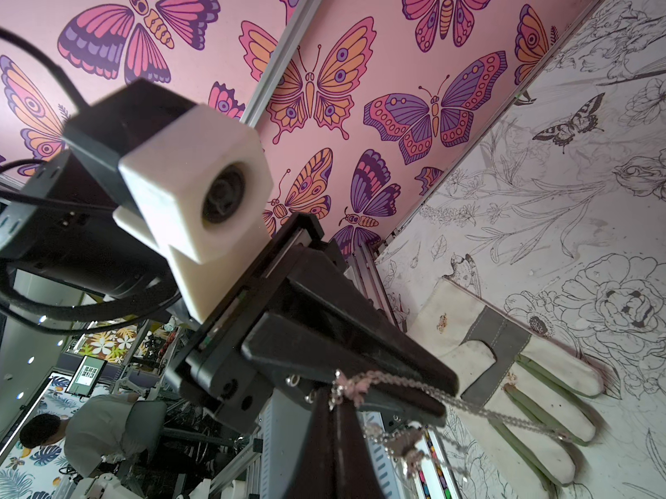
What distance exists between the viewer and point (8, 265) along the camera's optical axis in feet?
0.399

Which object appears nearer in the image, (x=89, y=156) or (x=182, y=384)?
(x=89, y=156)

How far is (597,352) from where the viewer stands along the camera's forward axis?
0.959ft

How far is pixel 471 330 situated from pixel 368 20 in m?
0.515

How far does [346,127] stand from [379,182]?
14.4cm

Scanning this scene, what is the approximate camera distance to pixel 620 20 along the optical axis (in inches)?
16.22

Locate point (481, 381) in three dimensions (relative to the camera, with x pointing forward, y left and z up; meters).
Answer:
(0.367, -0.192, -0.160)

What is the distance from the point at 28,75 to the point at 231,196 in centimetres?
68.4

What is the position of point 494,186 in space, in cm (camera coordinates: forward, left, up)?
(48.1, -27.7, 10.1)

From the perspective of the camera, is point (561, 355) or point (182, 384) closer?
point (182, 384)

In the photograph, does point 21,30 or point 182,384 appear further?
point 21,30

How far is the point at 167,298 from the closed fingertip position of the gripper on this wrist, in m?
0.118

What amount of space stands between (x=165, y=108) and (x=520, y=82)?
0.730m

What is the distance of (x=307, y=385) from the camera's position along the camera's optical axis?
0.134 metres

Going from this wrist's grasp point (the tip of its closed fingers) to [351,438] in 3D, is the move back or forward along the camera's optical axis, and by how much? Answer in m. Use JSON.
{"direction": "back", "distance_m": 0.024}

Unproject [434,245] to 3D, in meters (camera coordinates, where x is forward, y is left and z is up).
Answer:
(0.544, -0.196, 0.008)

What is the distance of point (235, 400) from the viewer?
121 mm

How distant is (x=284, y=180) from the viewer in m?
0.633

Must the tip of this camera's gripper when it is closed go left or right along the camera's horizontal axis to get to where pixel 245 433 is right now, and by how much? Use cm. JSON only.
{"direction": "left", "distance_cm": 4.2}

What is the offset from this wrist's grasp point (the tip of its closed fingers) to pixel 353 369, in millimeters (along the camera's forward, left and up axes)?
(10, -7, 7)

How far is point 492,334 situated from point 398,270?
0.789 ft

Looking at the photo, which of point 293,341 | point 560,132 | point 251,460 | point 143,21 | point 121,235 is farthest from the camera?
point 251,460

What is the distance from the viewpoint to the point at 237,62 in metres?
0.502

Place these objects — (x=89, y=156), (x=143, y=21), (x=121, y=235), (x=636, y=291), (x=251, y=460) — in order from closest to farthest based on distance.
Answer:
(x=89, y=156) → (x=121, y=235) → (x=636, y=291) → (x=143, y=21) → (x=251, y=460)

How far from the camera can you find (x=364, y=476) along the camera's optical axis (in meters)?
0.062

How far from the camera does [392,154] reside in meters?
0.632

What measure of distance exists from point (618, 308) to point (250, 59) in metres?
0.619
